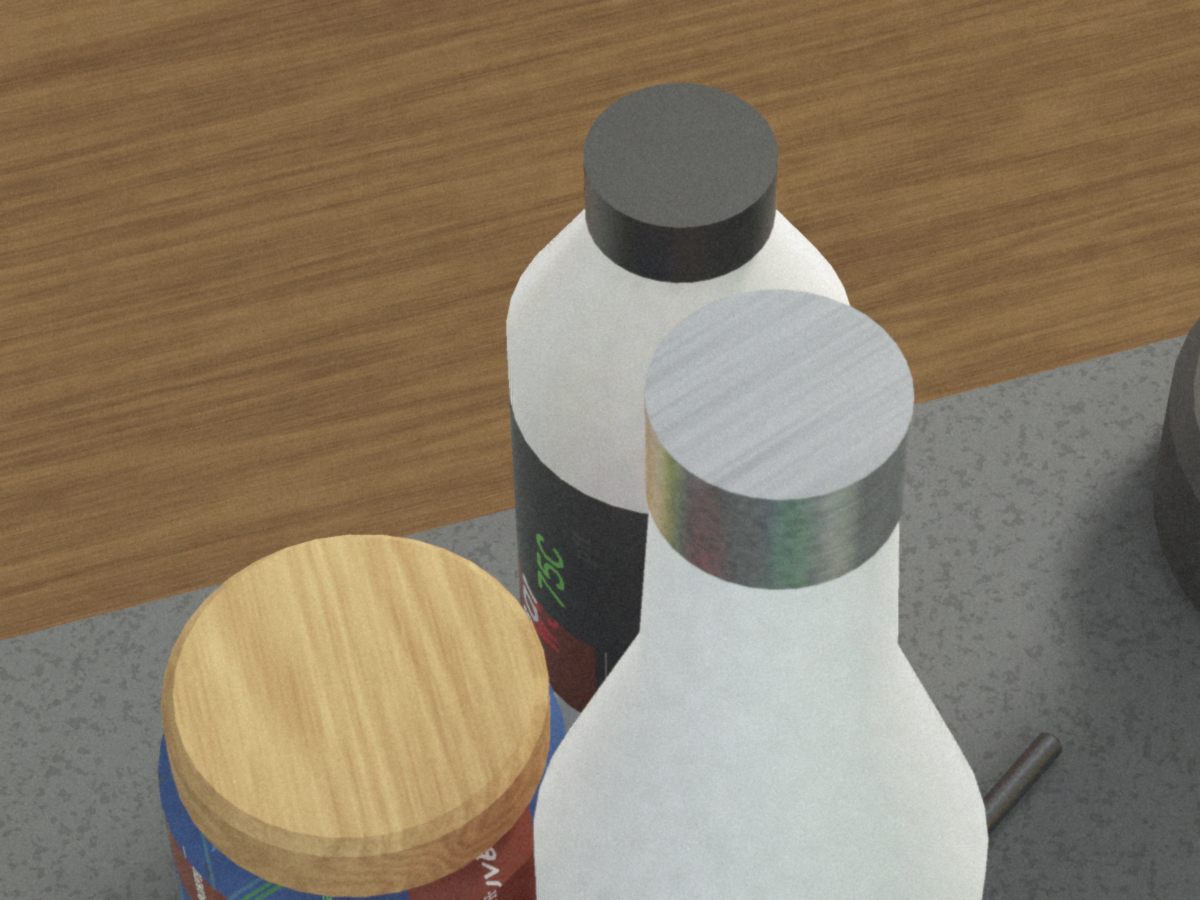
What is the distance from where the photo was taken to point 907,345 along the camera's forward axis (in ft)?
4.015

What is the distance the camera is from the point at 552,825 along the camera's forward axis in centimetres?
46.1

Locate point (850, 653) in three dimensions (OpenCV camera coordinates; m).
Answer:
(0.029, 0.024, 0.414)

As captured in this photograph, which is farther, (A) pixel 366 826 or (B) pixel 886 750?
(A) pixel 366 826

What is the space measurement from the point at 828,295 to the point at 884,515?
17.6 centimetres

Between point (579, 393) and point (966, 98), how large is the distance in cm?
59.2

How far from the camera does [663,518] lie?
40.0 cm

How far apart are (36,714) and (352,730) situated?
0.489 ft

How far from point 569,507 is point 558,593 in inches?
1.09

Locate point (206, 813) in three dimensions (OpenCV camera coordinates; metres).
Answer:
(-0.057, 0.052, 0.510)

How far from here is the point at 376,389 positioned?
45.41 inches

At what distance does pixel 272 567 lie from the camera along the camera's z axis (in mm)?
531

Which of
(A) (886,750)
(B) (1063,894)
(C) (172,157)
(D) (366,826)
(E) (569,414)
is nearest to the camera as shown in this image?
(A) (886,750)

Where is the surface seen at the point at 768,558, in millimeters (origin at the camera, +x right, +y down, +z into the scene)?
(19, 12, 394)

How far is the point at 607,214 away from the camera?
54.0 cm

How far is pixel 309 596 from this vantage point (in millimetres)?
528

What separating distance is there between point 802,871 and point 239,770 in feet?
0.349

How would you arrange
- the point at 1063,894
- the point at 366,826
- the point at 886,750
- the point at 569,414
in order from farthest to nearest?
the point at 1063,894 → the point at 569,414 → the point at 366,826 → the point at 886,750

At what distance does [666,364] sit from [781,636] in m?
0.035

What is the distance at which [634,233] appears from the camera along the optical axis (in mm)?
538

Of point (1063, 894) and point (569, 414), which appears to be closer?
point (569, 414)

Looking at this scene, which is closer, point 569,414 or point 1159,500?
point 569,414

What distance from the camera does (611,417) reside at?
559 mm
